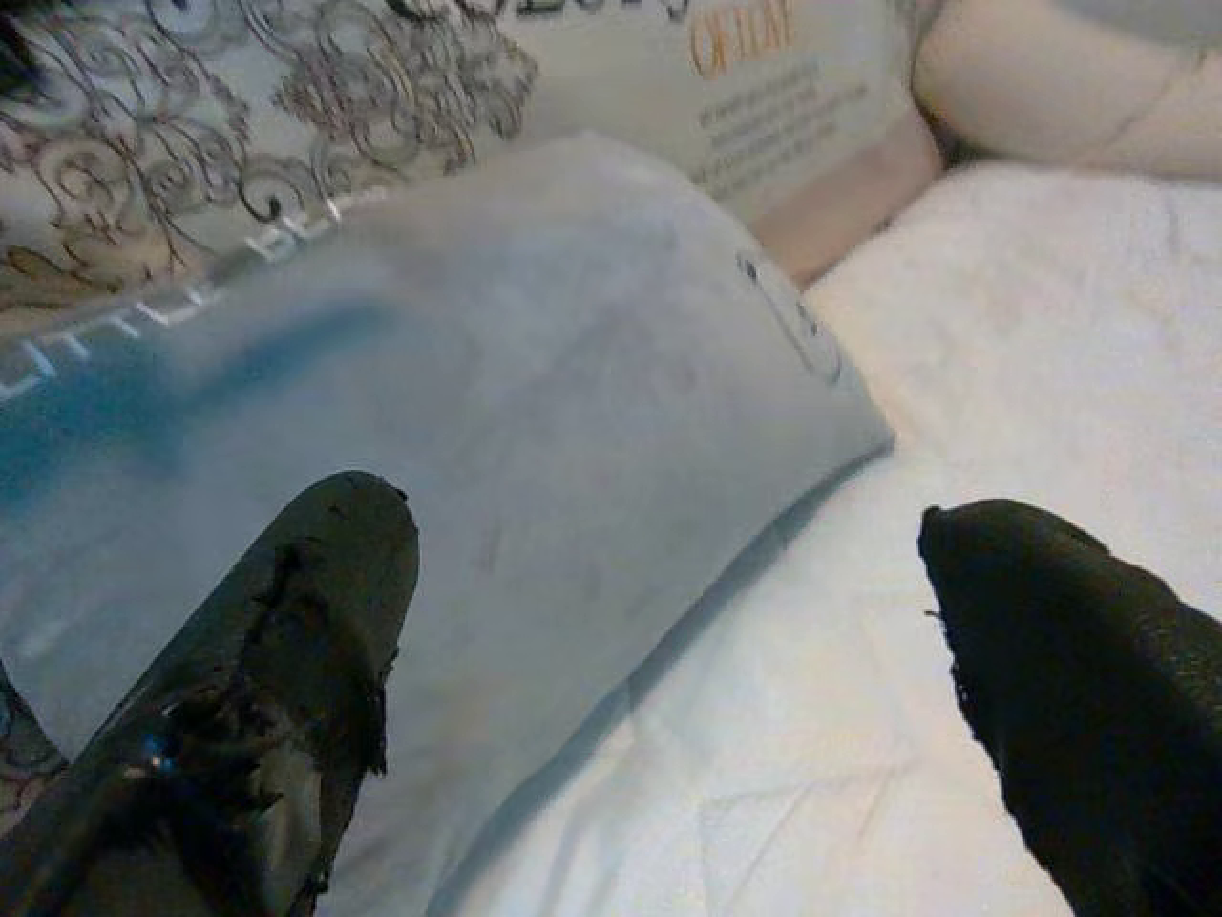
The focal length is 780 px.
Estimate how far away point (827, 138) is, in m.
0.800
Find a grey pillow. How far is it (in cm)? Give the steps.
Pixel: (541, 339)
Edges: (197, 284), (606, 691)
Span in the image = √((606 - 197)² + (691 - 284)²) = 577 px
Actual span ≈ 22.7 cm
Distance = focal length × actual span / span in the image = 780 × 22.7 / 577 = 30.7 cm
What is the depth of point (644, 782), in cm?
31.6
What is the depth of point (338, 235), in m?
0.301
